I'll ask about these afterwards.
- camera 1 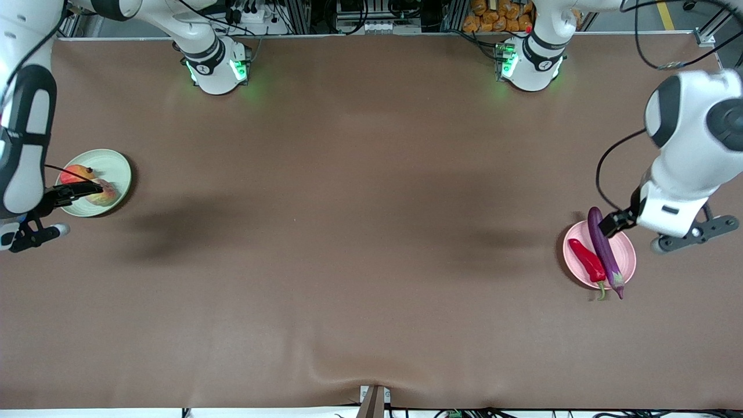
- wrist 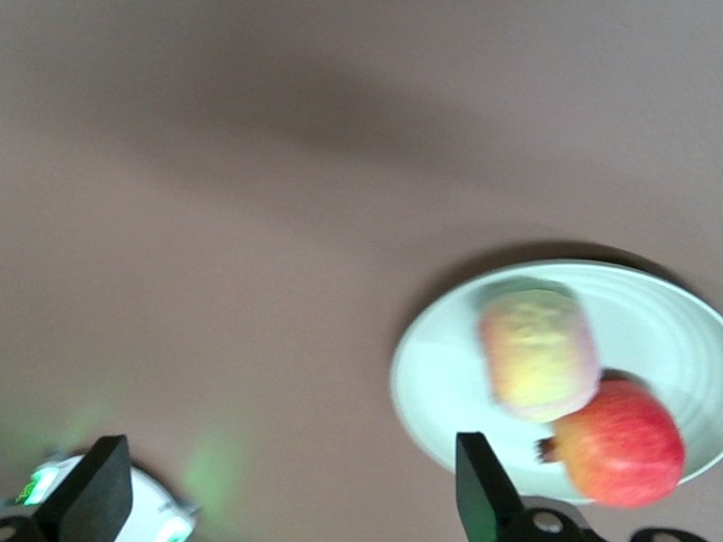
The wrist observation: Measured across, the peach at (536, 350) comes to 6.1 cm.
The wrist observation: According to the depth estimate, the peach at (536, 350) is 31.0 cm from the camera.
